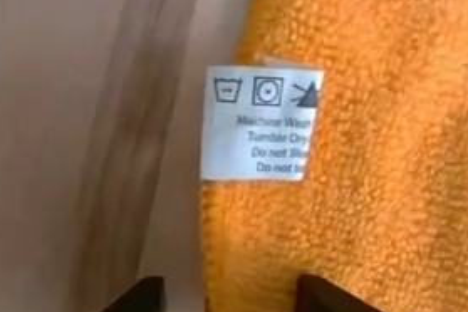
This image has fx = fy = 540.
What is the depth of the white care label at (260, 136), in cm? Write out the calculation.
True span ≈ 2.1 cm
Edge pixels: (260, 67), (260, 180)
Span in pixels = 180 - 67 = 113 px
Distance from the camera = focal length · true span / span in pixels = 540 · 2.1 / 113 = 10.0 cm
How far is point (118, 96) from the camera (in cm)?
10.1
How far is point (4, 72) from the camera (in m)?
0.099
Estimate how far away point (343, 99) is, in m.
0.103
